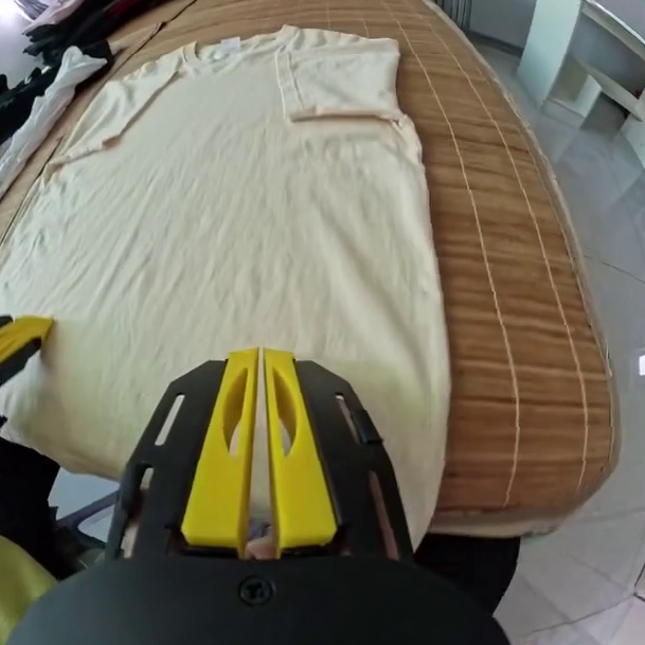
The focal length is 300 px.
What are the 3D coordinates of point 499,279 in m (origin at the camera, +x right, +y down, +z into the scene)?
(0.168, -0.045, 0.260)

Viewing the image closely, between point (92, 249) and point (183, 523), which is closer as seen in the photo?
point (183, 523)

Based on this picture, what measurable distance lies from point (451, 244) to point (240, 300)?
0.205 meters

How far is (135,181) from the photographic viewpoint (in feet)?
1.109

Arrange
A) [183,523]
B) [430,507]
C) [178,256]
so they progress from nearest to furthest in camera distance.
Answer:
[183,523] → [430,507] → [178,256]

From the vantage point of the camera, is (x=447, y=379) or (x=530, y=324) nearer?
(x=447, y=379)

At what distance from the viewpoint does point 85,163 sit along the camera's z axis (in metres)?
0.376

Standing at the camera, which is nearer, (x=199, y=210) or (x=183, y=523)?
(x=183, y=523)

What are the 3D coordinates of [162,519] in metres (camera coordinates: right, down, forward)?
(-0.035, 0.044, 0.050)

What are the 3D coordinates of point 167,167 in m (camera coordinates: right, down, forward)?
(-0.196, -0.217, 0.340)

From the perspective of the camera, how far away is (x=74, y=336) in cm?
23.6

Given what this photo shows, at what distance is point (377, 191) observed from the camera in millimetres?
298

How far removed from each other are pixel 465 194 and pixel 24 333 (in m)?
0.495

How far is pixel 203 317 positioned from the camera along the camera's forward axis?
23.8cm

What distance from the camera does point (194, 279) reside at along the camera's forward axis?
0.262 meters

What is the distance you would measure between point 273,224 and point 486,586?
1.280ft

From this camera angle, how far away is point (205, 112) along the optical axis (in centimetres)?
38.1

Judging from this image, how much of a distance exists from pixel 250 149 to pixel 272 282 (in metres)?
0.205

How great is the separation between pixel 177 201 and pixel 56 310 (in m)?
0.195

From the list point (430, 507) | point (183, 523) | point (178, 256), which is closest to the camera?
point (183, 523)

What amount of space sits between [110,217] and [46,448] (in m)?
0.299

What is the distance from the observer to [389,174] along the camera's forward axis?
30.4cm

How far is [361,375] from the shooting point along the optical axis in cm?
20.3
